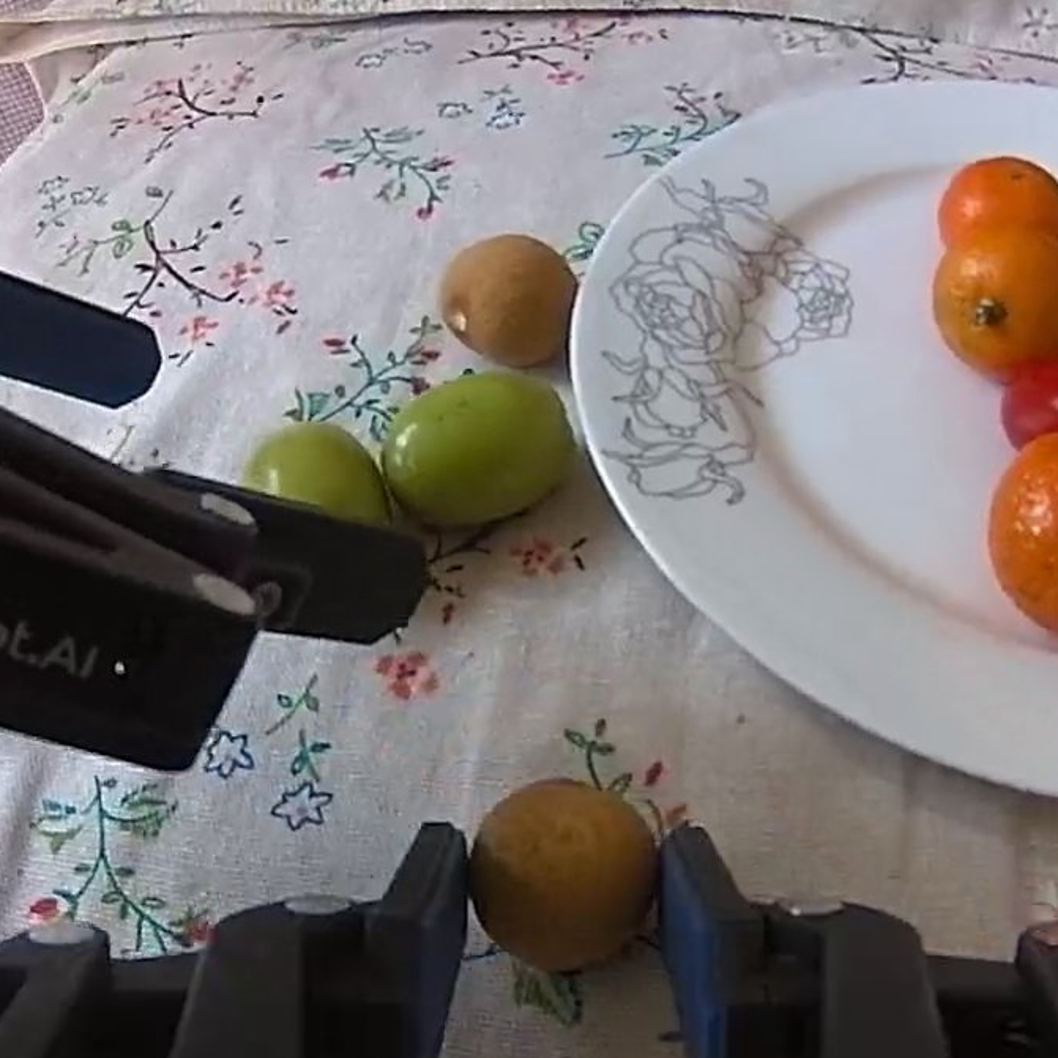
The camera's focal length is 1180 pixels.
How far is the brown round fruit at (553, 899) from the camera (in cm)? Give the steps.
True size: about 2.4 cm
Edges: (531, 967), (591, 786)
Size in the image = sqrt((591 - 531)^2 + (967 - 786)^2) = 191 px
Distance from the camera = focal length * true size / size in the image = 1180 * 2.4 / 191 = 14.8 cm
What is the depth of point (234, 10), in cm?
36.5
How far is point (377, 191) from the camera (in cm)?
29.5
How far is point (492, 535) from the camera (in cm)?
22.5
